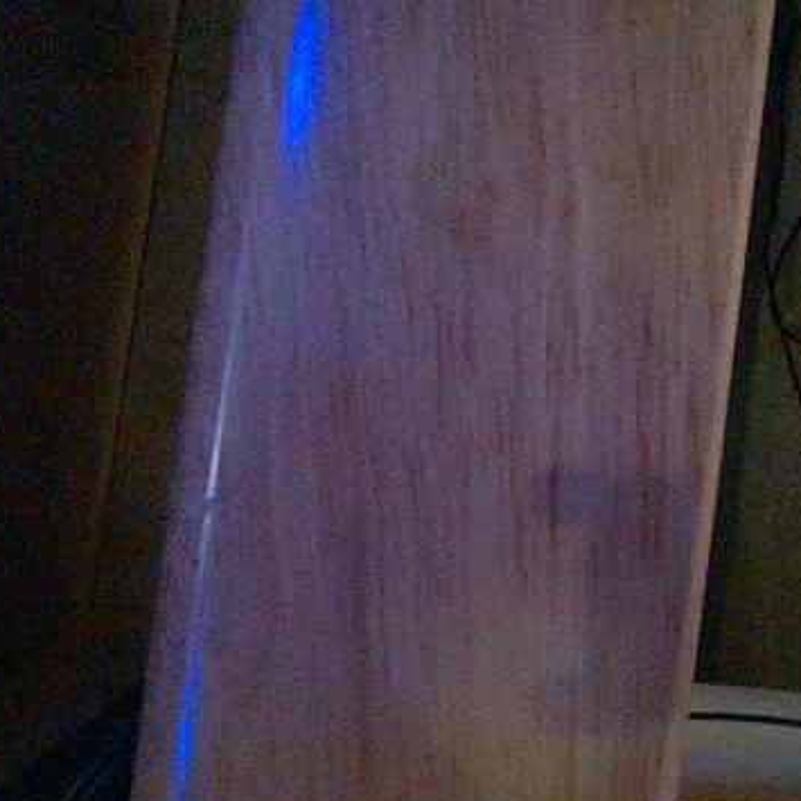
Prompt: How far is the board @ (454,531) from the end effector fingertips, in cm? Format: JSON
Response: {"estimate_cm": 3.4}

